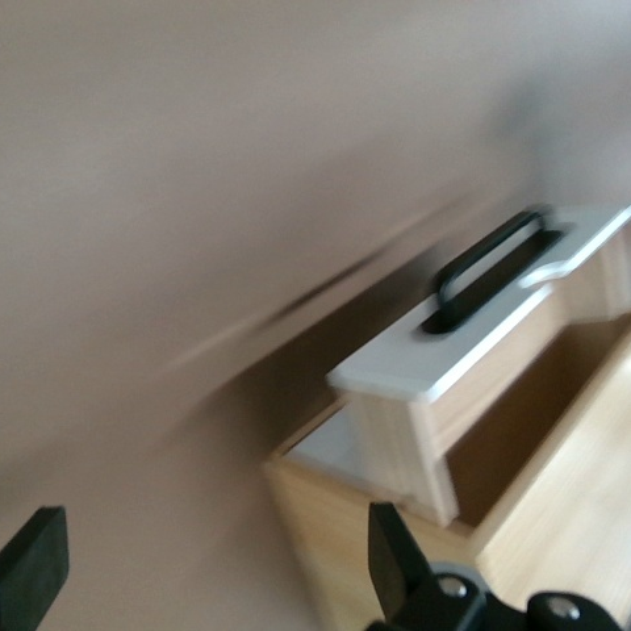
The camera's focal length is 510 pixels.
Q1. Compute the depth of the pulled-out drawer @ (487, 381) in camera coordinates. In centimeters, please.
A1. 42.6

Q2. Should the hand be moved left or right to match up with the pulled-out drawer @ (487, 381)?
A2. right

